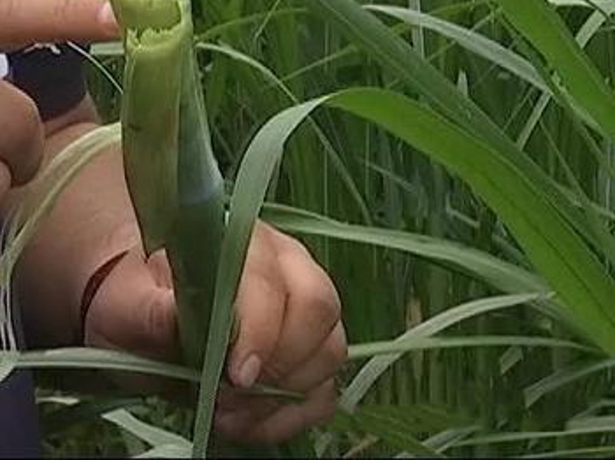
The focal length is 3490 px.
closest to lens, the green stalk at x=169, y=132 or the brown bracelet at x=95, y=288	The green stalk
